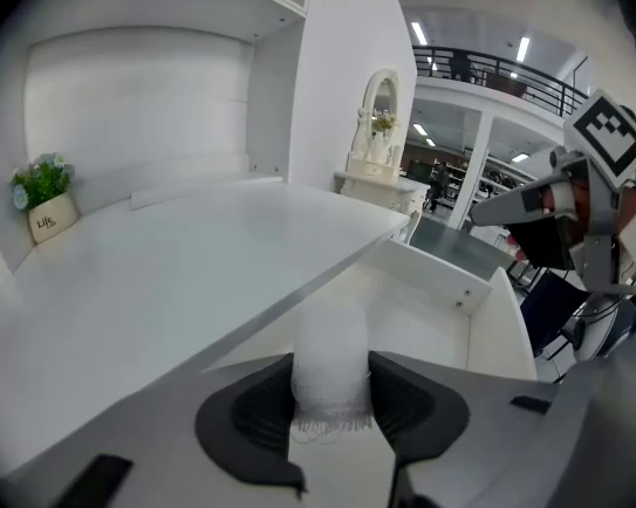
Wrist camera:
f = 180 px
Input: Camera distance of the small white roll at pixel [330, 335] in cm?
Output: It's about 9.0 cm away.
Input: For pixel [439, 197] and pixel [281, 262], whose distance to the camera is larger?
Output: It would be pixel [439, 197].
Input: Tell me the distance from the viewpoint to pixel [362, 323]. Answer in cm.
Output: Pixel [362, 323] sits about 9.3 cm away.
